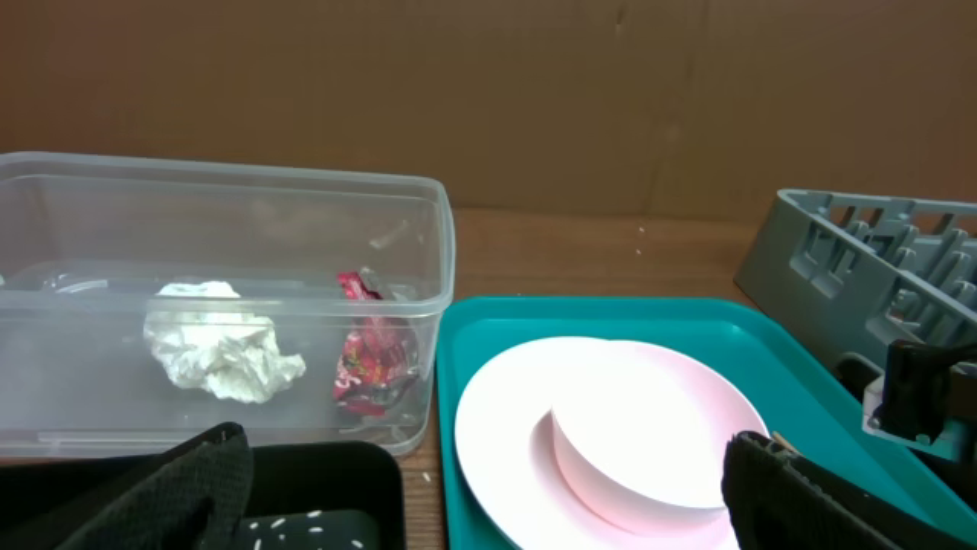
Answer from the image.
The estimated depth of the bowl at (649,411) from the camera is three hundred eighteen millimetres.
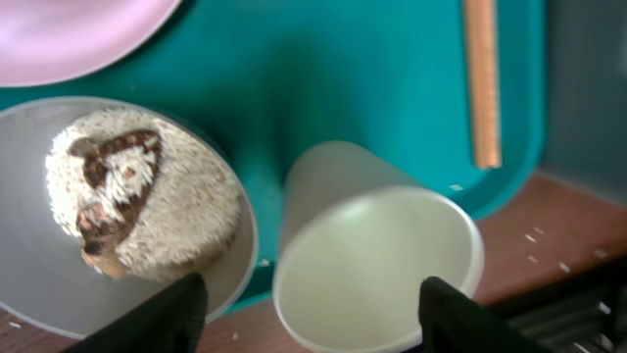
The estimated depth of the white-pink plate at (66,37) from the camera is one hundred twenty-nine millimetres.
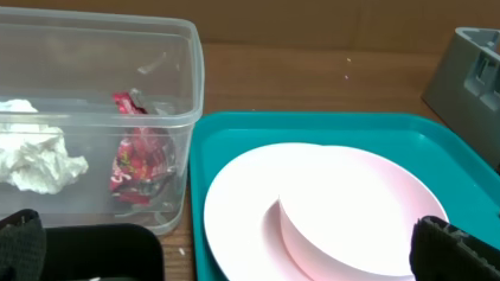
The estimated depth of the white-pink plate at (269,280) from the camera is two hundred fifty-six millimetres.
